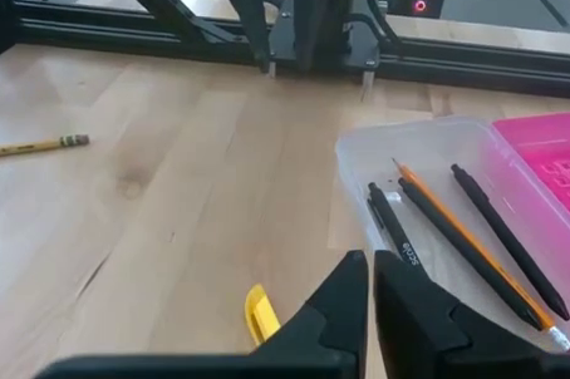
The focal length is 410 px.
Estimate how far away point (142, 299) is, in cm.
24.5
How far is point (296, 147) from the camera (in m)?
0.359
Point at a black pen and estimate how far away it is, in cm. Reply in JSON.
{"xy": [550, 295], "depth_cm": 25.8}
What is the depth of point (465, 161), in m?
0.350
